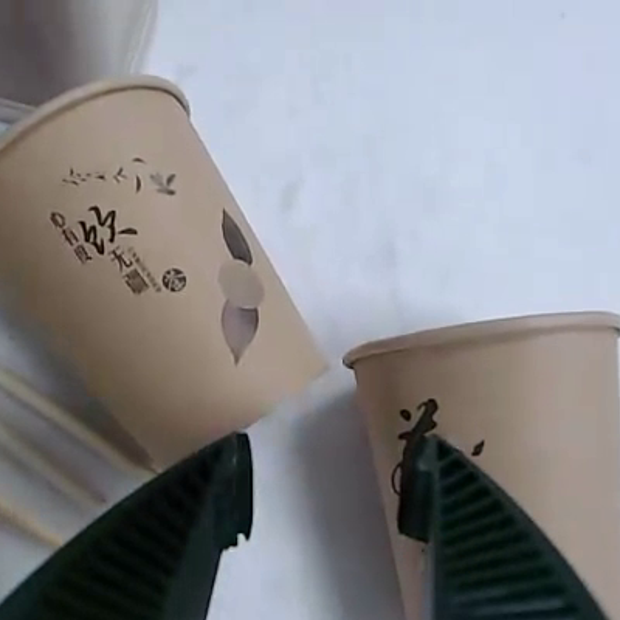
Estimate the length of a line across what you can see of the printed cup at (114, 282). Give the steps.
Physical size ≈ 5.6 cm
Endpoints: (34, 326), (242, 214)
Apparent size = √((242 − 34)² + (326 − 214)²) = 236 px
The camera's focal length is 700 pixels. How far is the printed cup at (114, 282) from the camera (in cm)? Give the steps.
Depth = focal length × physical size / apparent size = 700 × 5.6 / 236 = 16.6 cm
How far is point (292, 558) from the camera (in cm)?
20.9
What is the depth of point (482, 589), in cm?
9.2
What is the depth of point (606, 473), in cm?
16.0
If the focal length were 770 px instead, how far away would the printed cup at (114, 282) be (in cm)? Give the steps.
Depth = focal length × physical size / apparent size = 770 × 5.6 / 236 = 18.3 cm
